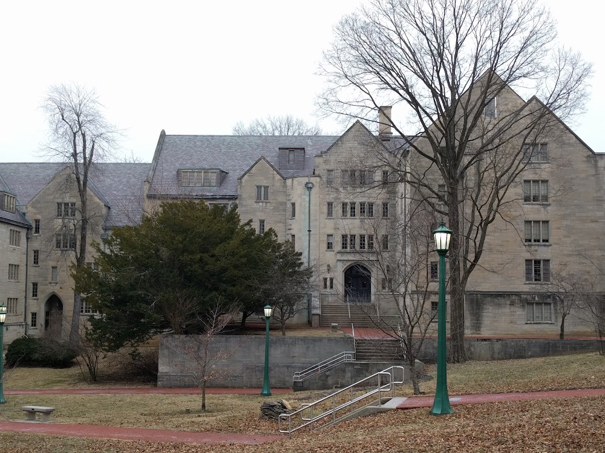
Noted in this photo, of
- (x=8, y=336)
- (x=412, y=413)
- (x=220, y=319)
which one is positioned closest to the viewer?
(x=412, y=413)

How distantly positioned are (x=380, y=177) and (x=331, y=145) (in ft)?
15.0

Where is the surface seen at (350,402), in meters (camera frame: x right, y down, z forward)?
(1.28, 4.69, 17.62)

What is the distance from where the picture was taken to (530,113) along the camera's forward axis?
97.9ft

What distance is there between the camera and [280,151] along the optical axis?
50.5m

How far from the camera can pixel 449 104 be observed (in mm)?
32286

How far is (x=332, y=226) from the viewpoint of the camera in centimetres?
4637

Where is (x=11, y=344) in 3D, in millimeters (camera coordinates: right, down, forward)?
(-17005, 6918, 38541)

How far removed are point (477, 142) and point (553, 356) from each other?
14681mm

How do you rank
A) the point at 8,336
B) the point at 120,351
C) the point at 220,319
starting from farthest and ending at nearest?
1. the point at 8,336
2. the point at 120,351
3. the point at 220,319

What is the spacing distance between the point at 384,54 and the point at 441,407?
1942 centimetres

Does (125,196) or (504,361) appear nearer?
(504,361)

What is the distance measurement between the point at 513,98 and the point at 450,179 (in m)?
13.4

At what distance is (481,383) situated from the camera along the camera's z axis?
2379cm

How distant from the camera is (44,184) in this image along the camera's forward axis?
51.9m

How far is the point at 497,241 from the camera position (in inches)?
1656

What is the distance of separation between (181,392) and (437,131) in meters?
22.9

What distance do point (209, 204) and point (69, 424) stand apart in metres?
29.6

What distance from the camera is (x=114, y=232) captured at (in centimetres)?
3573

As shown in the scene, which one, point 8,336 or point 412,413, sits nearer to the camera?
point 412,413

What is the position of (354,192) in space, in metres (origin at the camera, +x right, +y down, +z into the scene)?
(3.10, -1.99, 39.30)

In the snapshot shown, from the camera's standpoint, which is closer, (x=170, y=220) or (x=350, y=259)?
(x=170, y=220)

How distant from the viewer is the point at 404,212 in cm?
4105
